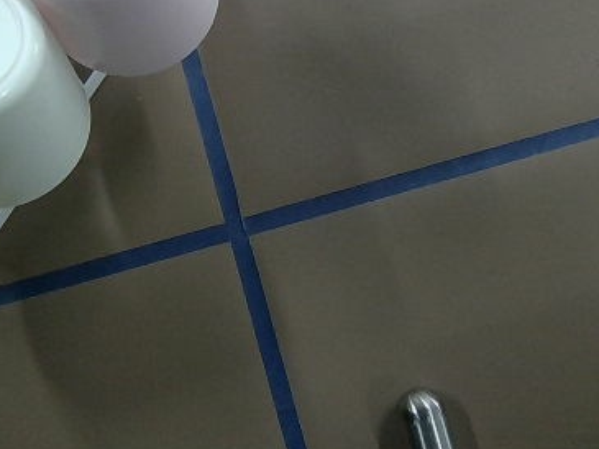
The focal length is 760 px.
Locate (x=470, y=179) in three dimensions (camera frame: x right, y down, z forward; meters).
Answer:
(0.088, -0.023, 0.390)

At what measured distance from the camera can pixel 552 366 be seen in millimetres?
391

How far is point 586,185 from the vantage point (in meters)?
0.389

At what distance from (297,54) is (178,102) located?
66mm

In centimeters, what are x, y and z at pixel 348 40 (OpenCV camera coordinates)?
(2.5, -9.6, 39.0)

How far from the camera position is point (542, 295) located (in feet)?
1.281

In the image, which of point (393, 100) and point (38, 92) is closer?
point (38, 92)

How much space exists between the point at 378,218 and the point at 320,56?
0.089 metres

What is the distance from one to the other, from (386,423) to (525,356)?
7.9cm

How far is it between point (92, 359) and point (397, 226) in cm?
16.8

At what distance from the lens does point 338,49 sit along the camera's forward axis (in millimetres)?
390

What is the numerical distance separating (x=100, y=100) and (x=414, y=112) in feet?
0.530

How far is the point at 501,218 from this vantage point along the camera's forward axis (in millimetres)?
390

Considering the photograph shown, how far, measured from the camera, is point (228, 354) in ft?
1.287

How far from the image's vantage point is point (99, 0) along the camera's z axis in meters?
0.246

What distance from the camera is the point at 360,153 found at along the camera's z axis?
390mm

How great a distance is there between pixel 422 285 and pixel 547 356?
7.3cm

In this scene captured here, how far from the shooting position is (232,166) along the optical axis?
391mm

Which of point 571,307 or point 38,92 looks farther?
point 571,307

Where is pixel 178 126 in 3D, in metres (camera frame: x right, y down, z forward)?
(-0.062, -0.050, 0.391)

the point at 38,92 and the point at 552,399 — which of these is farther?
the point at 552,399
